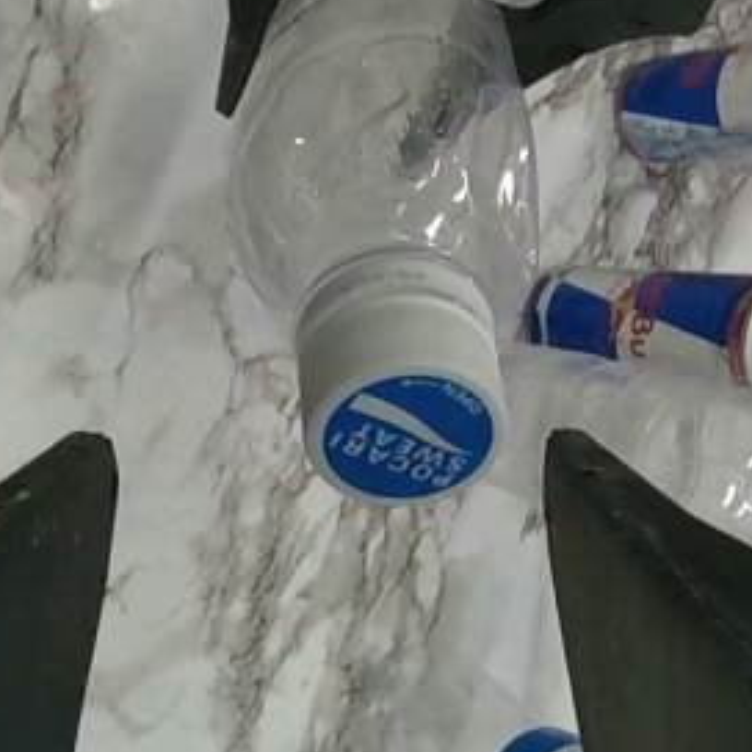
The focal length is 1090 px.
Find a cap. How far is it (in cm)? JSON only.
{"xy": [396, 344], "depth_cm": 14.2}
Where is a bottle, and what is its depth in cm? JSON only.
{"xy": [382, 211], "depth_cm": 16.7}
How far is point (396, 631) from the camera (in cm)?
49.5
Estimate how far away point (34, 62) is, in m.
0.397
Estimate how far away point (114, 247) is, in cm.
41.7
